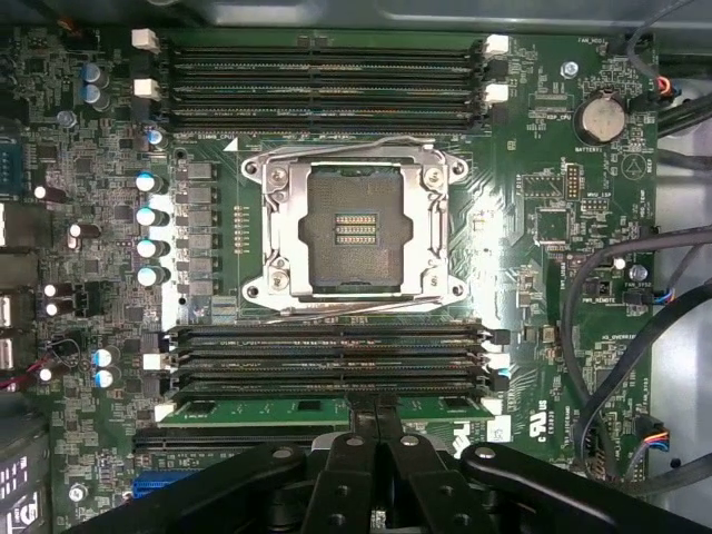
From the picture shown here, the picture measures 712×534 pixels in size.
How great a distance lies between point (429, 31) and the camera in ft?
0.652

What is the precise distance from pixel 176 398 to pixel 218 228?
3.10 inches

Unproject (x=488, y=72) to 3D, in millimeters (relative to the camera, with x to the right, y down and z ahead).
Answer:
(58, -86, 188)

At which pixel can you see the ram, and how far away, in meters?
(257, 409), 0.186 meters

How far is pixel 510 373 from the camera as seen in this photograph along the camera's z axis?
0.209 metres

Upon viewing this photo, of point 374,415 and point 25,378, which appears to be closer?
point 374,415

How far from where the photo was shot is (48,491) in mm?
202

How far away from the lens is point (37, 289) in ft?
0.649

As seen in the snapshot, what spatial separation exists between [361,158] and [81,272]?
138mm

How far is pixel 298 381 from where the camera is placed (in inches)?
7.97

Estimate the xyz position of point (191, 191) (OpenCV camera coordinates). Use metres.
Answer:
(-0.073, -0.036, 0.195)

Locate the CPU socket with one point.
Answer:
(353, 221)

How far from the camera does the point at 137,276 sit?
0.630 feet

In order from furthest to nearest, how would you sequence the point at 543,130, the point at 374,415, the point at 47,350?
the point at 543,130
the point at 47,350
the point at 374,415

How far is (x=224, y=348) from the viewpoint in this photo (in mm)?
201

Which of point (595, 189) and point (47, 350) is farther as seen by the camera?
point (595, 189)

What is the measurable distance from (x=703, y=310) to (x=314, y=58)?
0.772 feet

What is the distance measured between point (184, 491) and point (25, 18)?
217 mm

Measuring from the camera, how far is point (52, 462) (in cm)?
20.2
